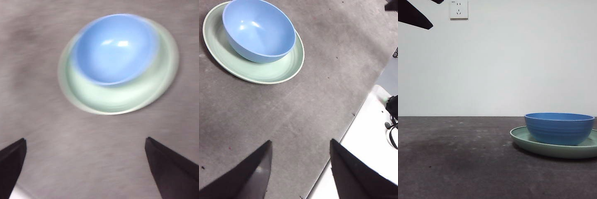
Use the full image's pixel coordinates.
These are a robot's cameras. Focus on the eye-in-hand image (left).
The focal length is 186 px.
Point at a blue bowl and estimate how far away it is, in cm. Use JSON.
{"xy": [115, 47], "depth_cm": 37.2}
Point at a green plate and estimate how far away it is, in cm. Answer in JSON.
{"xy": [115, 101], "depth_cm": 32.9}
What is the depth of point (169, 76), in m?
0.302
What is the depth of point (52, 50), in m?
0.410
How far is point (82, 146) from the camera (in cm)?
31.9
